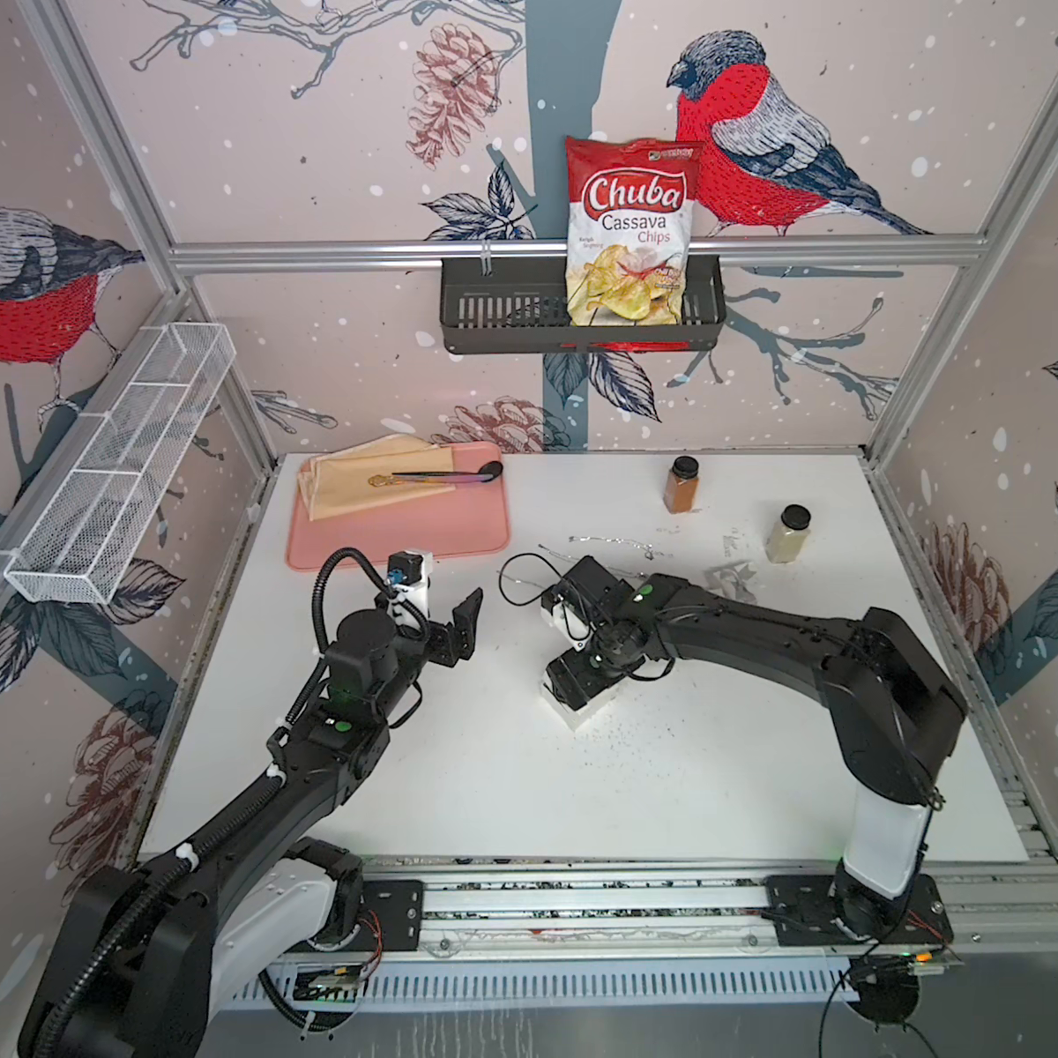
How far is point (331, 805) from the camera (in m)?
0.579
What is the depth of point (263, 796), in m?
0.528
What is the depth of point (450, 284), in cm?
93.5
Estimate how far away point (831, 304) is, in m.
1.038
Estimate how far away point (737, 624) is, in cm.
58.0
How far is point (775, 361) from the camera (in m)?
1.132
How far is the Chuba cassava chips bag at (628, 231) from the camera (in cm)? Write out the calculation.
Physical span ≈ 16.4 cm
Endpoints: (568, 231), (689, 231)
Span in the image = 689 - 568 = 121 px
Focal length ≈ 640 px
Distance = focal length · physical span / span in the image = 640 · 16.4 / 121 = 86.7 cm
